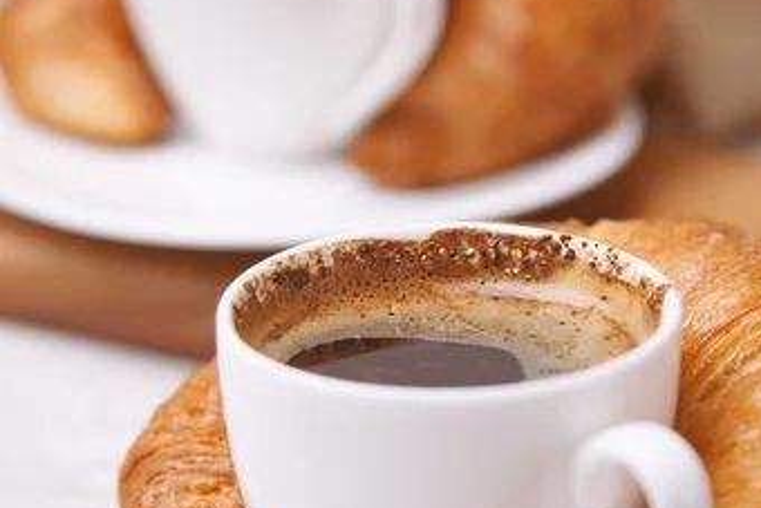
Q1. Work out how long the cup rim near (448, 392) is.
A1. About 7.5 centimetres.

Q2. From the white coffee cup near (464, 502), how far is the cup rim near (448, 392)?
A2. About 1.9 centimetres.

